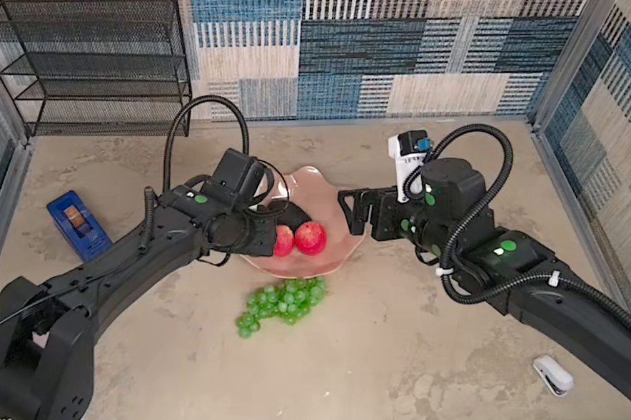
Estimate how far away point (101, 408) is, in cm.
84.7
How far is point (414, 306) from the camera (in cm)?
95.3
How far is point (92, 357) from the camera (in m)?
0.48
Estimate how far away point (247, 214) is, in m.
0.77
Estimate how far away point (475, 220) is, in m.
0.59
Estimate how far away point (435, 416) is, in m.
0.83
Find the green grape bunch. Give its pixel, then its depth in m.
(288, 300), 0.900 m
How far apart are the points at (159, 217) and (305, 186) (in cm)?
49.4
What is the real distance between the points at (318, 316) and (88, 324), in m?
0.54
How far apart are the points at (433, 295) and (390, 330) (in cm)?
10.7
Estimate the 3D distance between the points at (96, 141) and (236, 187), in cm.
63.1
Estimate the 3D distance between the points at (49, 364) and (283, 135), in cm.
83.1
